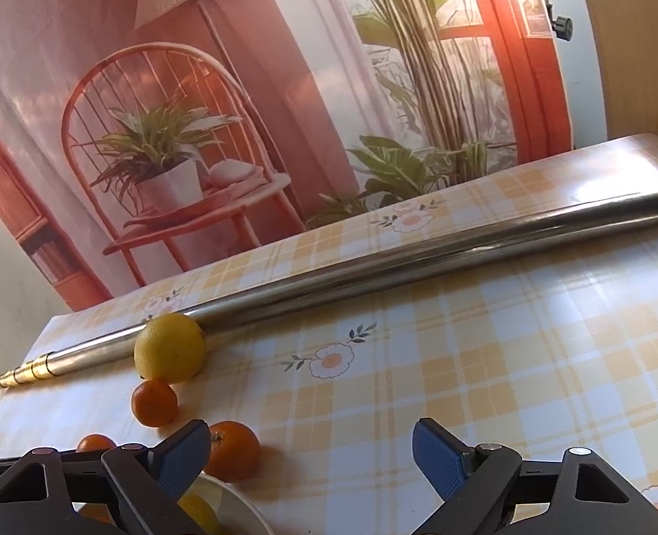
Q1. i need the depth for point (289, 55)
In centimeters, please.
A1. I'd say 58.1 cm.

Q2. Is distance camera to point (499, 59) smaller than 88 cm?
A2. yes

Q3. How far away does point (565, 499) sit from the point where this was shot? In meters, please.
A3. Estimated at 0.058 m.

